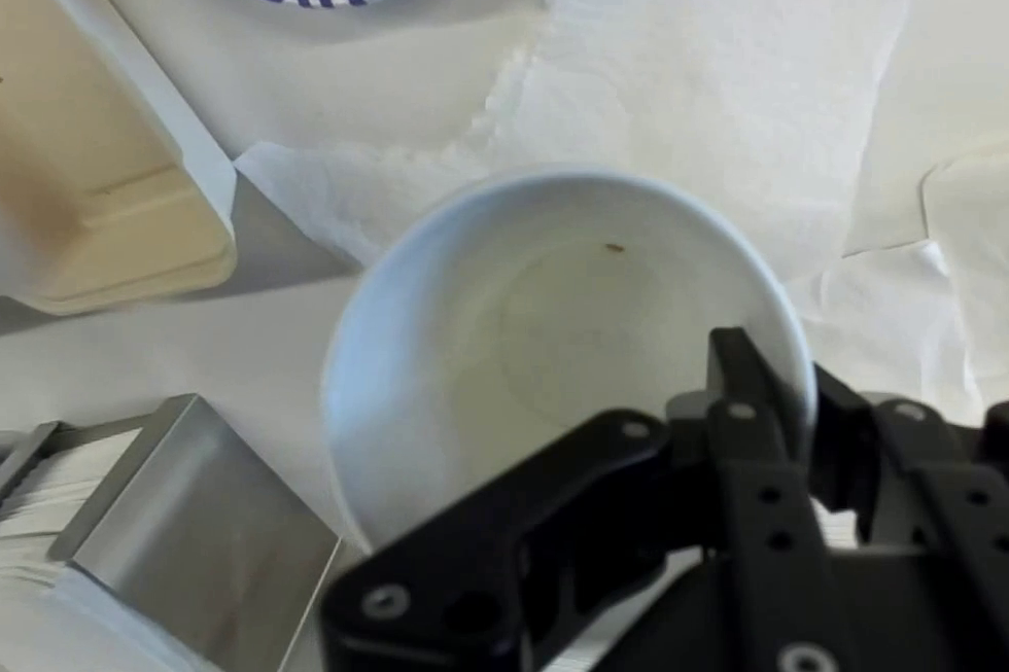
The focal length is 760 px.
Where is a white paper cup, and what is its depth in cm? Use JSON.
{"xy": [532, 315], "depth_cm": 20.8}
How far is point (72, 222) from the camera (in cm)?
37.2
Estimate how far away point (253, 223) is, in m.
0.366
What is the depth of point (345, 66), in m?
0.305
